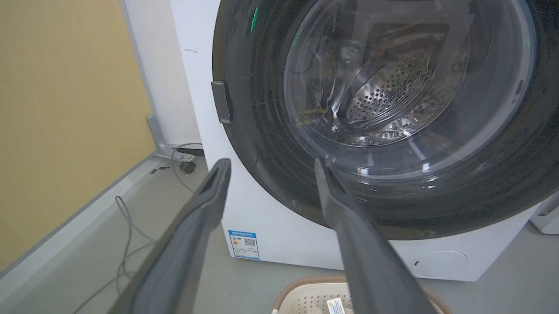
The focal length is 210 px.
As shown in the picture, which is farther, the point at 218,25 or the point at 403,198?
the point at 403,198

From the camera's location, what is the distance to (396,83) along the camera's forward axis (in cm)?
33.3

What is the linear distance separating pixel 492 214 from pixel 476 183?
2.00 inches

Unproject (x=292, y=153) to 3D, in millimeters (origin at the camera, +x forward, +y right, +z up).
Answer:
(362, 27, -4)

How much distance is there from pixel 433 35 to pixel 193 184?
89.1cm

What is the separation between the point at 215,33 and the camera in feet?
0.877

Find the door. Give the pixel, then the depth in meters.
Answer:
(257,144), 0.340 meters

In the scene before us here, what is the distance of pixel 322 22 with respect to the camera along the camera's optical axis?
0.288m

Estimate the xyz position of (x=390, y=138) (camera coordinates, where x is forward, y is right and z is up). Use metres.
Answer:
(0.373, 0.202, 0.022)

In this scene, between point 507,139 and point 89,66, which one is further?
point 89,66

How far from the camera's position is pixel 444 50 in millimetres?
296

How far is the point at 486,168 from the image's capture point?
311 mm

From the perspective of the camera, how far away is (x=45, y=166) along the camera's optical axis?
0.599 metres

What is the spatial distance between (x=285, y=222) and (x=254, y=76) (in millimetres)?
310

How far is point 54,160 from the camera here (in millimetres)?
619

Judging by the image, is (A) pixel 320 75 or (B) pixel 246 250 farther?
(B) pixel 246 250

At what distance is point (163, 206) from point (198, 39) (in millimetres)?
702

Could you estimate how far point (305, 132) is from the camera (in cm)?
37.1
